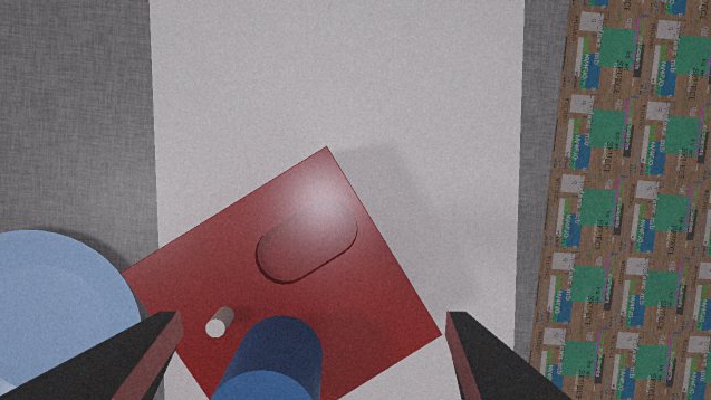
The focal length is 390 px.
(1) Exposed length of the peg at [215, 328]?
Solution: ~1.8 cm
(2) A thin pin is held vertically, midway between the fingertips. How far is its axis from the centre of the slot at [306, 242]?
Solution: ~1.0 cm
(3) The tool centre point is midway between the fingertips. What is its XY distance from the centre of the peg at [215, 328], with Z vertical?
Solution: ~6.6 cm
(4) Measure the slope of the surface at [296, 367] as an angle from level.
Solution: ~90 degrees
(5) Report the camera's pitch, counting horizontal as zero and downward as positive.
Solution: ~85 degrees
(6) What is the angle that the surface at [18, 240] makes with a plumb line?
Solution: ~70 degrees
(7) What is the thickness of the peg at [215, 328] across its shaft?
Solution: ~1.0 cm
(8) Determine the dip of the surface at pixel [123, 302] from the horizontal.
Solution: ~20 degrees
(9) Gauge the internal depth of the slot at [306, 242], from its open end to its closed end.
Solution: ~0.7 cm
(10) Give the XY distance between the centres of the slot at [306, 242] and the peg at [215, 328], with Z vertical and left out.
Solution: ~6.2 cm
